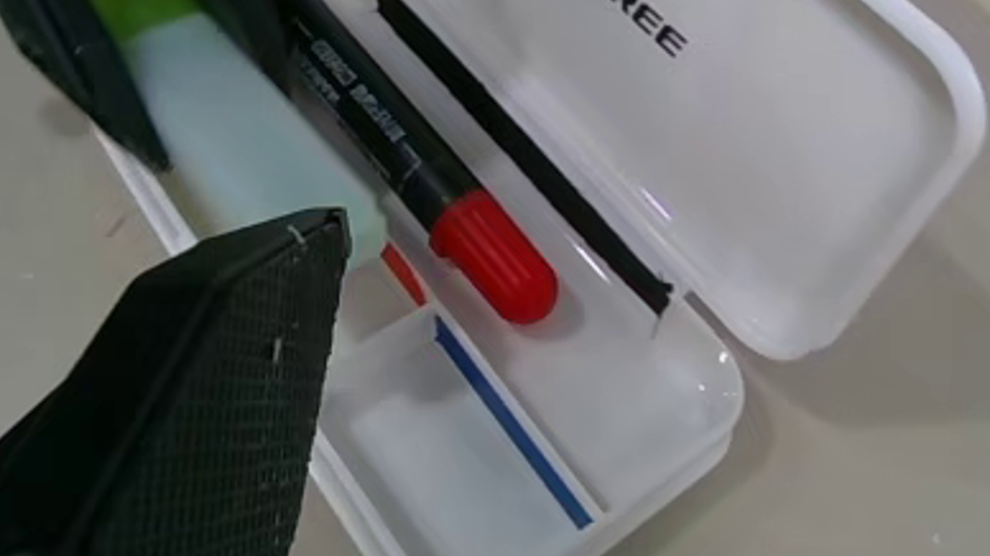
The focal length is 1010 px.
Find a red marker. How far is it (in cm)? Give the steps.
Position in the image: (468, 225)
Opposite edges: (381, 173), (433, 128)
Size in pixels = sqrt((433 - 381)^2 + (173 - 128)^2) = 69 px
Actual size: about 1.7 cm
Depth = focal length * actual size / size in pixels = 1010 * 1.7 / 69 = 24.9 cm
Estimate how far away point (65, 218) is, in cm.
24.2
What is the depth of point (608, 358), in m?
0.234
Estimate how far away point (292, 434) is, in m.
0.085
